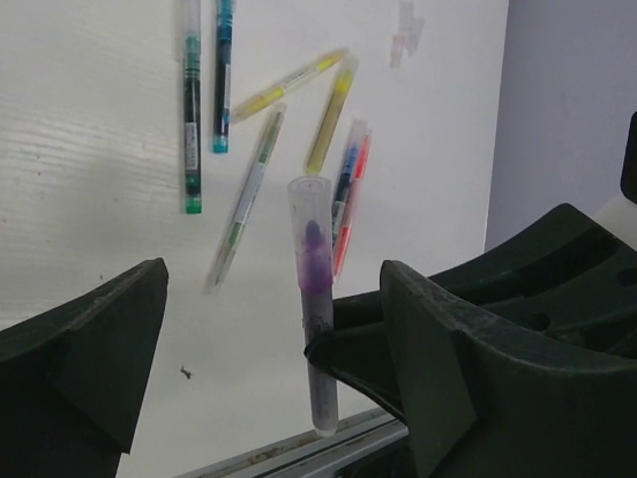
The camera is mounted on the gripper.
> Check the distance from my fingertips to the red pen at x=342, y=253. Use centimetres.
27.2
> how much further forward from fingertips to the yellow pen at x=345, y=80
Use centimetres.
27.3
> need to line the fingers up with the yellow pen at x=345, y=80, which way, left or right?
right
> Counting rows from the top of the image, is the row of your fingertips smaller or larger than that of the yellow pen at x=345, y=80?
larger
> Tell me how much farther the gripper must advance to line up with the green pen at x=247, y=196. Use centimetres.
13.7
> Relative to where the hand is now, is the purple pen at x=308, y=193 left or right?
right
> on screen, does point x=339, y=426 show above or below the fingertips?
below
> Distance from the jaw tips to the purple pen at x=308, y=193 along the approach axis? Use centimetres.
1.5
